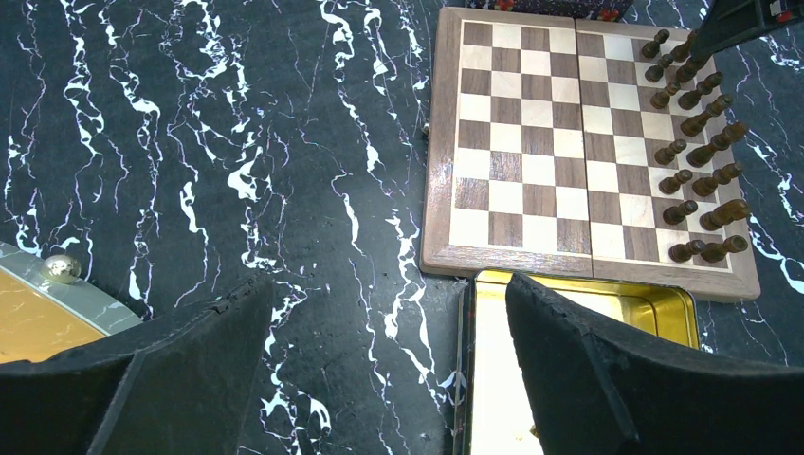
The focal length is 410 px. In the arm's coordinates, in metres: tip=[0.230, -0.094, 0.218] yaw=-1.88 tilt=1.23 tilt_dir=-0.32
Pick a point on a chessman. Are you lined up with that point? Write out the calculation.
Chessman: at (732, 210)
Where the gripper would land, going straight down: (382, 337)
Gap right in the image ≈ 0.283 m
Gap up in the image ≈ 0.094 m
Image right, in the arm's axes = (cos(yaw), sin(yaw)) = (cos(-1.88), sin(-1.88)) = (-0.304, -0.953)
Image up, in the arm's axes = (-sin(yaw), cos(yaw)) = (0.953, -0.304)
Move = gap right * image right + gap up * image up = 0.283 * (-0.304, -0.953) + 0.094 * (0.953, -0.304) = (0.004, -0.298) m
Goal = tip + move = (0.230, -0.094) + (0.004, -0.298) = (0.234, -0.392) m
Length of the move = sqrt(0.004^2 + (-0.298)^2) = 0.298 m
Lined up (within 0.02 m)? 0.298 >= 0.02, so no
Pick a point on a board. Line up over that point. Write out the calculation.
Board: at (545, 204)
Where the gripper would land, going straight down: (382, 337)
Gap right in the image ≈ 0.142 m
Gap up in the image ≈ 0.111 m
Image right, in the arm's axes = (cos(yaw), sin(yaw)) = (cos(-1.88), sin(-1.88)) = (-0.304, -0.953)
Image up, in the arm's axes = (-sin(yaw), cos(yaw)) = (0.953, -0.304)
Move = gap right * image right + gap up * image up = 0.142 * (-0.304, -0.953) + 0.111 * (0.953, -0.304) = (0.063, -0.169) m
Goal = tip + move = (0.230, -0.094) + (0.063, -0.169) = (0.293, -0.263) m
Length of the move = sqrt(0.063^2 + (-0.169)^2) = 0.180 m
Lined up before the move (within 0.02 m)? 0.180 >= 0.02, so no
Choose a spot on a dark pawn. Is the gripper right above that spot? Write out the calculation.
Dark pawn: at (674, 215)
Where the gripper would land, going straight down: (382, 337)
Gap right in the image ≈ 0.250 m
Gap up in the image ≈ 0.098 m
Image right, in the arm's axes = (cos(yaw), sin(yaw)) = (cos(-1.88), sin(-1.88)) = (-0.304, -0.953)
Image up, in the arm's axes = (-sin(yaw), cos(yaw)) = (0.953, -0.304)
Move = gap right * image right + gap up * image up = 0.250 * (-0.304, -0.953) + 0.098 * (0.953, -0.304) = (0.017, -0.268) m
Goal = tip + move = (0.230, -0.094) + (0.017, -0.268) = (0.247, -0.362) m
Length of the move = sqrt(0.017^2 + (-0.268)^2) = 0.269 m
Lined up (within 0.02 m)? 0.269 >= 0.02, so no
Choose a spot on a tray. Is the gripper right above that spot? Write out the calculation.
Tray: at (651, 307)
Where the gripper would land, going straight down: (382, 337)
Gap right in the image ≈ 0.227 m
Gap up in the image ≈ 0.023 m
Image right, in the arm's axes = (cos(yaw), sin(yaw)) = (cos(-1.88), sin(-1.88)) = (-0.304, -0.953)
Image up, in the arm's axes = (-sin(yaw), cos(yaw)) = (0.953, -0.304)
Move = gap right * image right + gap up * image up = 0.227 * (-0.304, -0.953) + 0.023 * (0.953, -0.304) = (-0.047, -0.223) m
Goal = tip + move = (0.230, -0.094) + (-0.047, -0.223) = (0.183, -0.317) m
Length of the move = sqrt((-0.047)^2 + (-0.223)^2) = 0.228 m
Lined up (within 0.02 m)? 0.228 >= 0.02, so no
